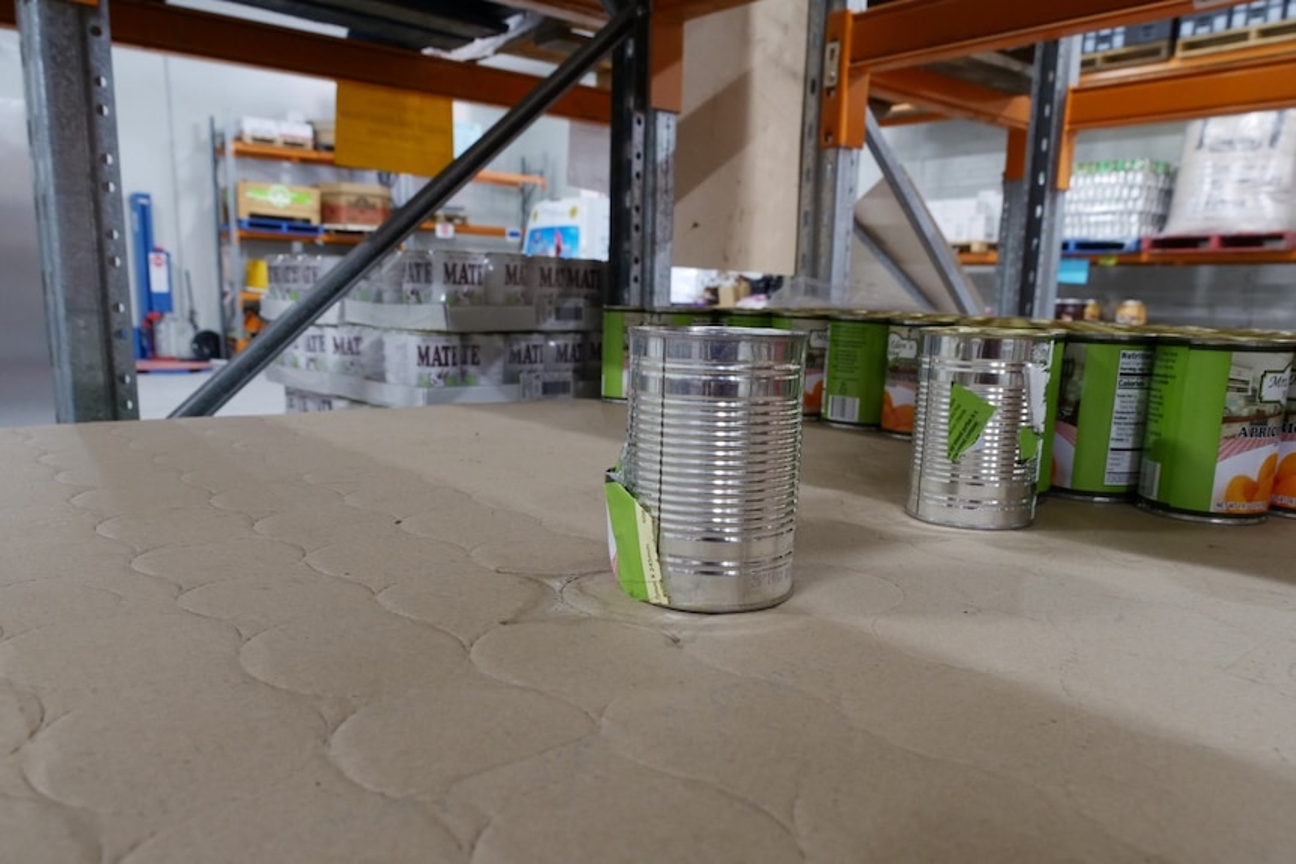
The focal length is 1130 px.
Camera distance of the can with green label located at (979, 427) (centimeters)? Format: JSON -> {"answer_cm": 58.5}
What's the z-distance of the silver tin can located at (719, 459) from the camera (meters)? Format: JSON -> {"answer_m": 0.488}
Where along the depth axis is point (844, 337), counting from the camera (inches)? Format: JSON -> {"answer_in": 31.5}
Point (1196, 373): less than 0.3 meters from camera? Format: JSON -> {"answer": false}
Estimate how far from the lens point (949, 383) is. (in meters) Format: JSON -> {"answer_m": 0.591}
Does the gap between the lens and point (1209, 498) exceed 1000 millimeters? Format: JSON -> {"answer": false}
